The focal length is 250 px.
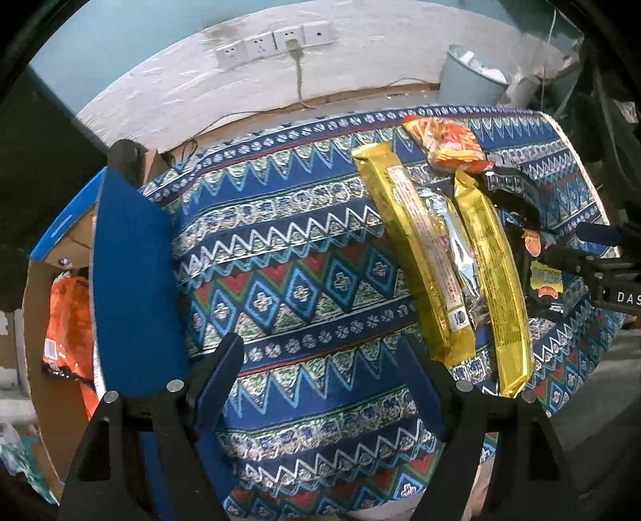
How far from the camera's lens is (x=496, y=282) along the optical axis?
17.2 cm

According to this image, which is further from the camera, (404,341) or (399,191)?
(399,191)

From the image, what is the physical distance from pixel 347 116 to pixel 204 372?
0.273m

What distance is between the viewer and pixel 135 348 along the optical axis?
131 mm

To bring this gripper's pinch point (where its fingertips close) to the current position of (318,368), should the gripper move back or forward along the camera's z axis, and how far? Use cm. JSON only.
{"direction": "forward", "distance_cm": 5.8}

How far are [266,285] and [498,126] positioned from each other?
0.371 metres

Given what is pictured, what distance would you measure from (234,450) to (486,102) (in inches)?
38.81

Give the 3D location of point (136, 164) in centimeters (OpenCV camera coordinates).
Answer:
(-59.3, -34.1, 57.9)

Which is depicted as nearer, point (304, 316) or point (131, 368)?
point (131, 368)

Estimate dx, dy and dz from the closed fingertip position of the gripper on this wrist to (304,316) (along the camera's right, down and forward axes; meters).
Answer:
(-0.012, 0.004, 0.070)

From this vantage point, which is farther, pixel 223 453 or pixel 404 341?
pixel 223 453

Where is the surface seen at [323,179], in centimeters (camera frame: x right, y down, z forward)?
(0.4, -9.0, 23.5)

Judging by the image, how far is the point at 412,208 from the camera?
19.4 cm

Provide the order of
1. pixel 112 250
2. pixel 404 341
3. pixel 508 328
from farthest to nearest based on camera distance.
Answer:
pixel 508 328
pixel 112 250
pixel 404 341

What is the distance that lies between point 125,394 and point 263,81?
830 mm

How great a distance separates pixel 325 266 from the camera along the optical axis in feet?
0.702

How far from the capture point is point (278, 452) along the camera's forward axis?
0.525ft

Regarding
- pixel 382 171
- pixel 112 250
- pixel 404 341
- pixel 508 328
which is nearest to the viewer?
pixel 404 341

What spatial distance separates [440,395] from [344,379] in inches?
5.12

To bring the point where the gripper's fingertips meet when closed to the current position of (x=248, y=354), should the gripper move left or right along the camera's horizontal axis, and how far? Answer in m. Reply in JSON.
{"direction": "left", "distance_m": 0.057}

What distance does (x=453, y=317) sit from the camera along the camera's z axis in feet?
0.563

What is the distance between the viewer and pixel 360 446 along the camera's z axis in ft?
0.540

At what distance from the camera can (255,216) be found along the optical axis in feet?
0.723

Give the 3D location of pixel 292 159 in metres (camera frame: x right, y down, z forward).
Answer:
(-0.028, -0.114, 0.235)

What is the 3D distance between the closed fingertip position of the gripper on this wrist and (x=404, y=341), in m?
0.048

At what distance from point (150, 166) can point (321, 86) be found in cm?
63.3

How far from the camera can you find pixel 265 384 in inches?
7.04
